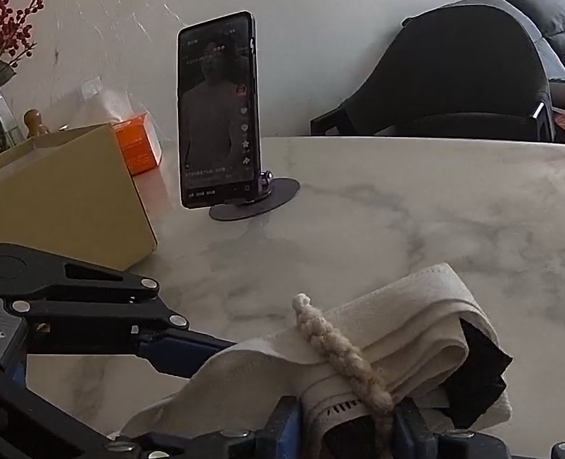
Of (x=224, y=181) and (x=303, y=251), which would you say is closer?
(x=303, y=251)

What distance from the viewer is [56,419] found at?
0.128m

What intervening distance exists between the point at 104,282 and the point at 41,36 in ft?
2.451

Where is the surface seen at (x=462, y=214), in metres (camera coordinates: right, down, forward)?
(0.124, -0.012, 0.351)

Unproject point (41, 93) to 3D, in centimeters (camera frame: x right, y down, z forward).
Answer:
(-40.4, -23.4, 79.7)

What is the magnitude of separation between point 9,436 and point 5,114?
27.12 inches

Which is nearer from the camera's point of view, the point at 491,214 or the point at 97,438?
the point at 97,438

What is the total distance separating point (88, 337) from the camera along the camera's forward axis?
0.191m

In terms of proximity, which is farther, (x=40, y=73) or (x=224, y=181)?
(x=40, y=73)

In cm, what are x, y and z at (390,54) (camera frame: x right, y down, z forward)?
(25.0, -42.6, 120.2)

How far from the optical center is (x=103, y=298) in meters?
0.208

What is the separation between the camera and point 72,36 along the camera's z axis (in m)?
0.815

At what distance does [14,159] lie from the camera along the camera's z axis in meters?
0.559

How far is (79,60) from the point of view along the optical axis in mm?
834

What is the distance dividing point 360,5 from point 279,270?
113.3cm

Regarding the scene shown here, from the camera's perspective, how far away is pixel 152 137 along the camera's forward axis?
2.436 ft

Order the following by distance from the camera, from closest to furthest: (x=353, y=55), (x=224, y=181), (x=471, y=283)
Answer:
1. (x=471, y=283)
2. (x=224, y=181)
3. (x=353, y=55)

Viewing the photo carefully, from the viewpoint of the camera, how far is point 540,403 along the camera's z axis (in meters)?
0.184

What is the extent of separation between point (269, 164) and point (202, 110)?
15.2cm

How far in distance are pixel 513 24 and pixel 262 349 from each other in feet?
3.582

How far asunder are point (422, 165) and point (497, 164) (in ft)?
0.228

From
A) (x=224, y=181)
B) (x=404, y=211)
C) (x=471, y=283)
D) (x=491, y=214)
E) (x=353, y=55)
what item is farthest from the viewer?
(x=353, y=55)

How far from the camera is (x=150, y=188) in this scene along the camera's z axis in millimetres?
647
